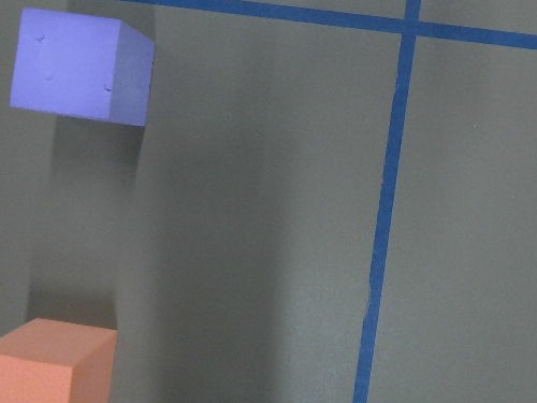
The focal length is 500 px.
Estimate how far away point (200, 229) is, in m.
0.355
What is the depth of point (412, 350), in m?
0.352
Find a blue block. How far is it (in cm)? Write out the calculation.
Position in the image: (84, 66)
Endpoints: (77, 116), (91, 16)
Size in pixels = sqrt((91 - 77)^2 + (116 - 16)^2) = 101 px
True size ≈ 6.0 cm
Distance from the camera = focal length * true size / size in pixels = 500 * 6.0 / 101 = 29.7 cm
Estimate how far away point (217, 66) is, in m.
0.353
